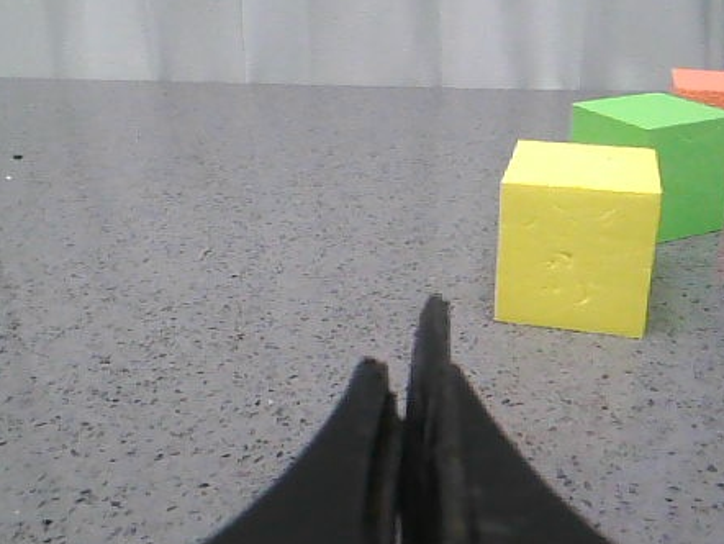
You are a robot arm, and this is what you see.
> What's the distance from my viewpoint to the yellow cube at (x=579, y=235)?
approximately 303 mm
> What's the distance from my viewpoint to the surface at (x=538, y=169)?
approximately 315 mm
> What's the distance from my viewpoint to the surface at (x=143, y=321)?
approximately 339 mm
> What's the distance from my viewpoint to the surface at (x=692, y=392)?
approximately 279 mm
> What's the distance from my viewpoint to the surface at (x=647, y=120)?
approximately 381 mm
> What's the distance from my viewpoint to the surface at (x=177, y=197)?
approximately 478 mm
